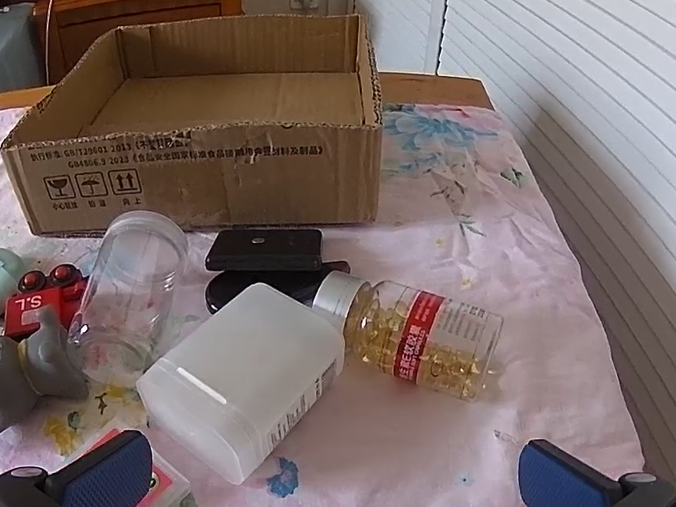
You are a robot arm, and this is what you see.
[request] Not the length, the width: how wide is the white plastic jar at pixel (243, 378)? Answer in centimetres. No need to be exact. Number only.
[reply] 9
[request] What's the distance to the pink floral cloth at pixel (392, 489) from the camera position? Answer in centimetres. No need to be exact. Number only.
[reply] 26
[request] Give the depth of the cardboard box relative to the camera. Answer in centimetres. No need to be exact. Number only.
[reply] 51
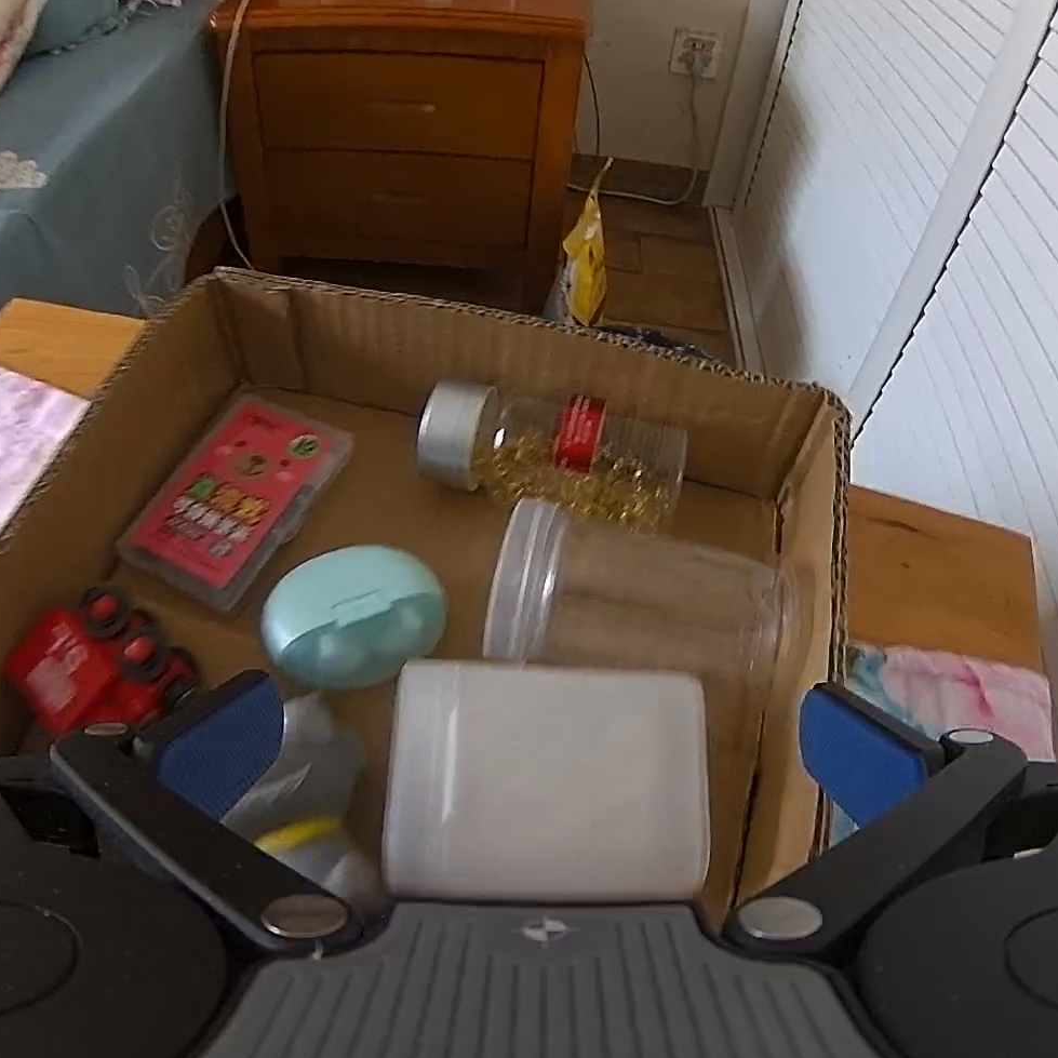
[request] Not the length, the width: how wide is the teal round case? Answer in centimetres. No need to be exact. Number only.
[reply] 6
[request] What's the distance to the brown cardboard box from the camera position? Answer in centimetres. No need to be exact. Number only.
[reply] 32
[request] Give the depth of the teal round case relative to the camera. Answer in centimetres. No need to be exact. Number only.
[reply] 25
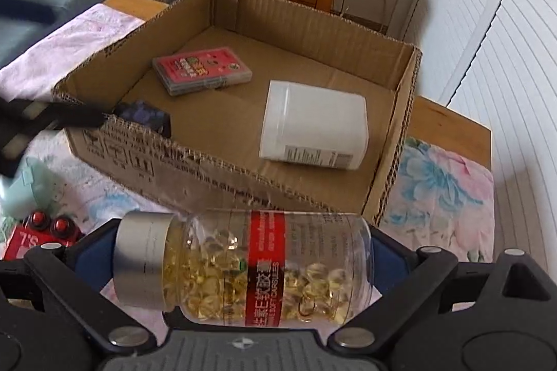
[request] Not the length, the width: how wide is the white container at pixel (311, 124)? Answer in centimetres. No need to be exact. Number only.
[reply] 8
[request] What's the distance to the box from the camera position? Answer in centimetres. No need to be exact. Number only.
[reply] 23
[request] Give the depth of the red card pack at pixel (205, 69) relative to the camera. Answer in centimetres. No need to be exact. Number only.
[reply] 38
